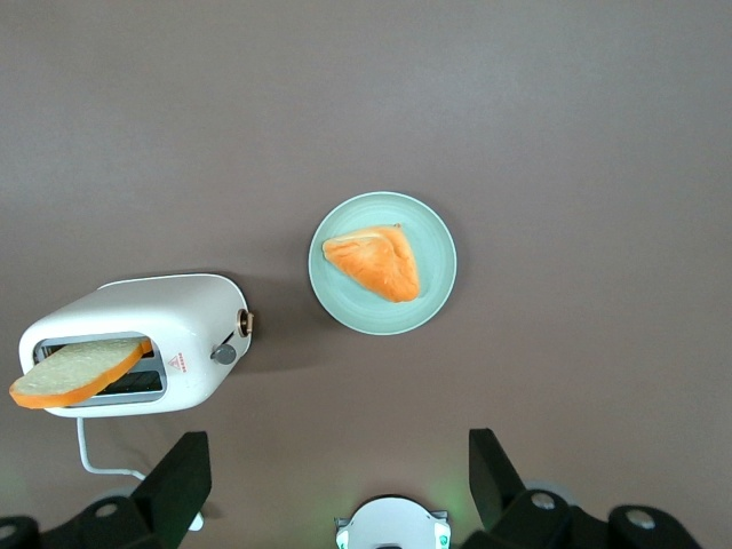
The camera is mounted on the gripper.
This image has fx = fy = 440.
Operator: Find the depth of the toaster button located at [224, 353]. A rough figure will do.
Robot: Estimated at 500 mm.
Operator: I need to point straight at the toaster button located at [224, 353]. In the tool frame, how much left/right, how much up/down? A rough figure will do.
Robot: Aligning the claw with the toaster button located at [224, 353] in the gripper's frame takes 159 mm to the left and 80 mm down.
